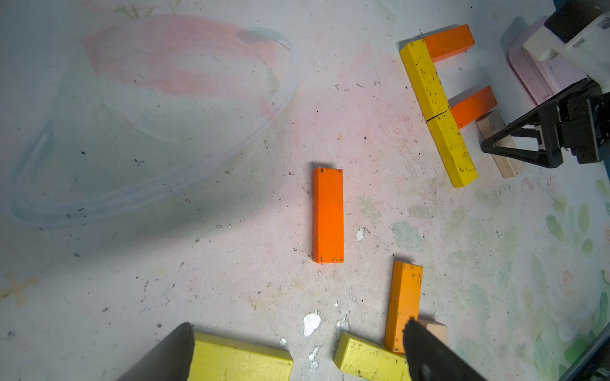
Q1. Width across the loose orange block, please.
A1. About 0.031 m

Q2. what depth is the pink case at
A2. About 0.310 m

